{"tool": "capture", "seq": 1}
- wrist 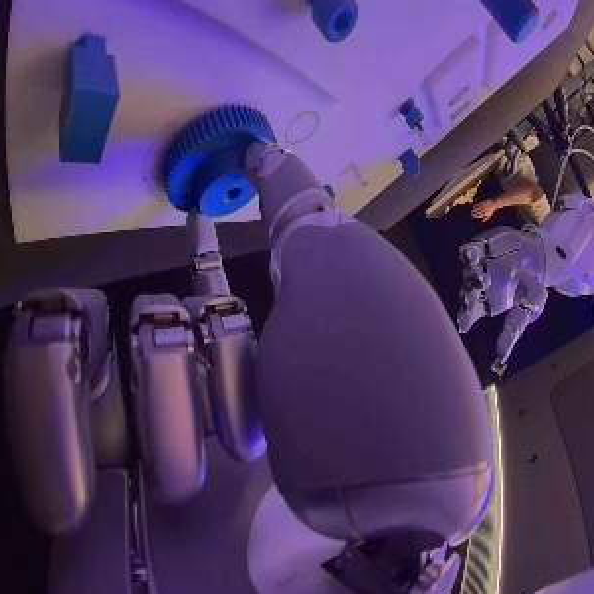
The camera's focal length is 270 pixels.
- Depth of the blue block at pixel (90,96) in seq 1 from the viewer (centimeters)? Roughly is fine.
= 4
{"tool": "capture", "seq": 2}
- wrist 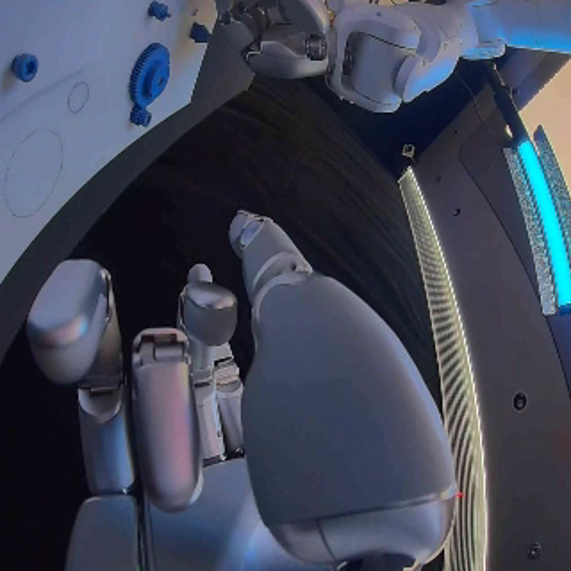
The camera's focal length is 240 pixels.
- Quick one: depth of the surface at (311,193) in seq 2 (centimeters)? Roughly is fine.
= 116
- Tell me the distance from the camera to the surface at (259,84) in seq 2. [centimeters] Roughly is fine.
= 150
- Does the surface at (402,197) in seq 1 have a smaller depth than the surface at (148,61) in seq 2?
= No
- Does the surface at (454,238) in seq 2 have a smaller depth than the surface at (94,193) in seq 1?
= No
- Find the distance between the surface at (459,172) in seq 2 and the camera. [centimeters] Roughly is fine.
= 186
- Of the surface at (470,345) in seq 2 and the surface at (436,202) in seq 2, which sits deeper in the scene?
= surface at (436,202) in seq 2
